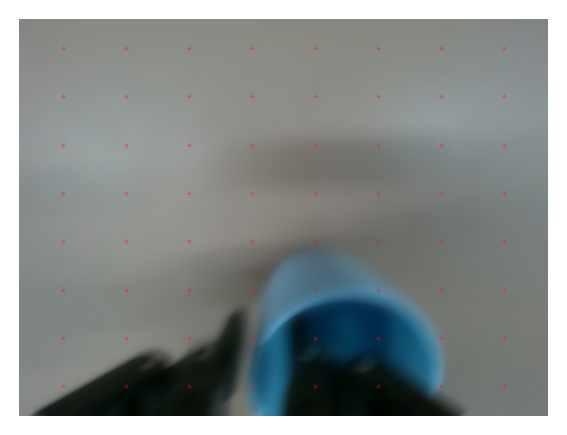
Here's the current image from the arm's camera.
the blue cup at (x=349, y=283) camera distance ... 133 mm
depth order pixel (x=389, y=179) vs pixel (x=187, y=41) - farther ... pixel (x=389, y=179)
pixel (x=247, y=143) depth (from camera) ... 205 mm
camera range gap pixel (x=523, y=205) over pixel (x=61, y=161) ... 34 mm
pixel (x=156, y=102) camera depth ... 195 mm
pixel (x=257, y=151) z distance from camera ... 206 mm
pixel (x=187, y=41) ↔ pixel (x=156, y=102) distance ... 41 mm
